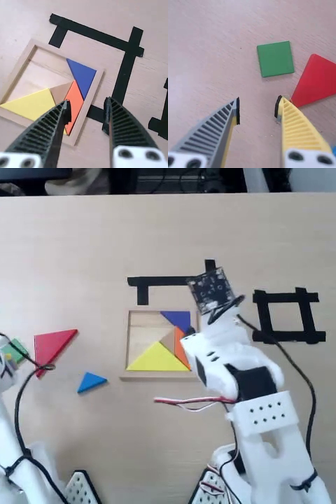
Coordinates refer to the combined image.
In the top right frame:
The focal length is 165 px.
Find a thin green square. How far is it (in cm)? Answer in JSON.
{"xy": [276, 59], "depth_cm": 18.0}
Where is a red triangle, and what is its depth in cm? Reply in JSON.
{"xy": [324, 82], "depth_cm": 18.5}
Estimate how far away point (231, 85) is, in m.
0.18
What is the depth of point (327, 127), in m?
0.19
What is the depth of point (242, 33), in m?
0.19
